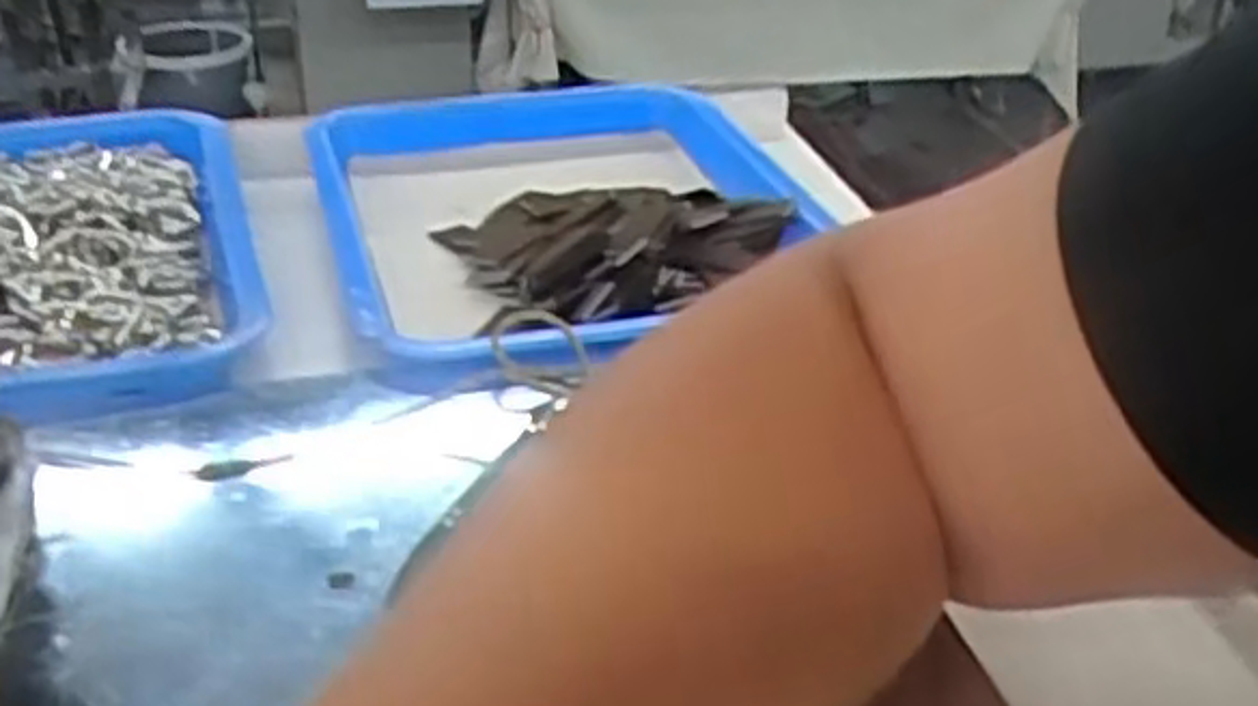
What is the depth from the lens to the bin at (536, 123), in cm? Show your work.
Edge pixels: (338, 283), (830, 213)
Actual size across the view ≈ 24.1 cm
Apparent size = sqrt((830 - 338)^2 + (283 - 213)^2) = 497 px
Focal length ≈ 1340 px
Depth = focal length * actual size / apparent size = 1340 * 24.1 / 497 = 65.0 cm
